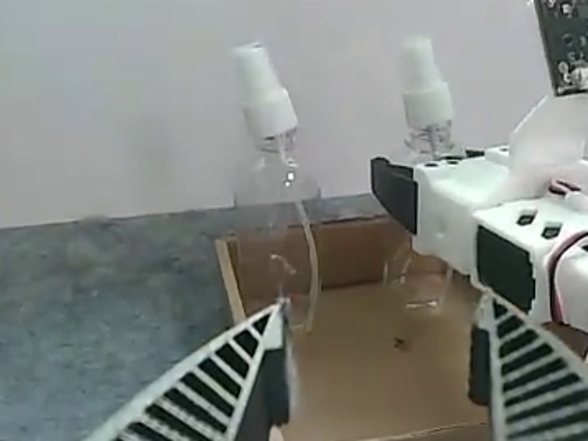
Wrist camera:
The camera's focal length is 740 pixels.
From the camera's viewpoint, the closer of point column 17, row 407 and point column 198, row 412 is point column 198, row 412.
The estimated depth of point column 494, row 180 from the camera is 29.7 centimetres.
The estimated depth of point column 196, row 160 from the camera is 48.8 centimetres.
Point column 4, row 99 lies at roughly 45.2 centimetres from the camera.
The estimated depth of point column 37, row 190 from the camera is 48.0 centimetres.
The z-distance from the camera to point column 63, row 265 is 43.9 centimetres.
